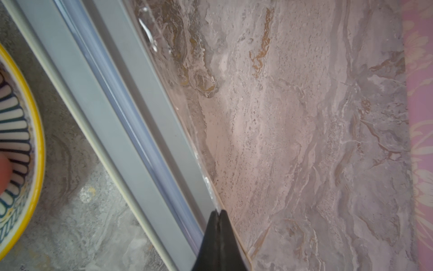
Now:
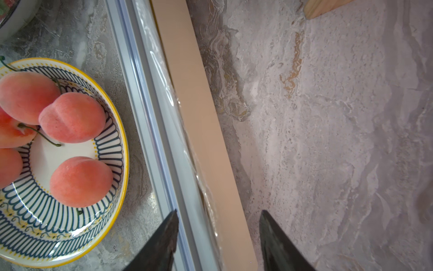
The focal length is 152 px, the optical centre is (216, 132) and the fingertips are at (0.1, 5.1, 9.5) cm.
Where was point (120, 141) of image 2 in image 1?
[23, 112]
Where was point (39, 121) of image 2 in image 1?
out of view
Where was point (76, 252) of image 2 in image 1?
out of view
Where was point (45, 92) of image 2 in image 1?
out of view
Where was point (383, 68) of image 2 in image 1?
[328, 61]
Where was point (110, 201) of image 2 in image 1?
[8, 206]
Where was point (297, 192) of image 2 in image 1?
[257, 170]
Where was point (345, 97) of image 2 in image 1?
[300, 84]
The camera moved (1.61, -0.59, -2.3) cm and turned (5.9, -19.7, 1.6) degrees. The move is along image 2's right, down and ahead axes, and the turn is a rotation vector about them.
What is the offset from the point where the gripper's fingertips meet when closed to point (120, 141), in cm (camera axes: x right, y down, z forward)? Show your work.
Match in image 1: (23, 112)
Lens distortion: small
Corrected for the turn = (23, 112) rotated by (-5.9, 19.7, -1.6) degrees = (121, 134)
Disparity in y = 134 − 141 = -7 px, too small to triangulate
Depth ≈ 17.7 cm
Right of the camera ≈ -11.3 cm
Down from the camera ≈ 0.9 cm
Offset = (right, down, depth) − fingertips = (-11.3, 0.9, 17.7) − (0.1, 5.1, 9.5) = (-11.4, -4.2, 8.2) cm
Would the fingertips close on that exact spot? no
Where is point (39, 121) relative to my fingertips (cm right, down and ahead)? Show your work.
Match in image 1: out of view, so can't triangulate
Depth ≈ 14.0 cm
Right of the camera = (x − centre x) × depth / focal length = (39 − 216) × 14.0 / 152 = -16.3 cm
Down from the camera = (y − centre y) × depth / focal length = (121 − 132) × 14.0 / 152 = -1.0 cm
Offset = (right, down, depth) − fingertips = (-16.3, -1.0, 14.0) − (0.1, 5.1, 9.5) = (-16.4, -6.1, 4.5) cm
Would the fingertips close on that exact spot? no
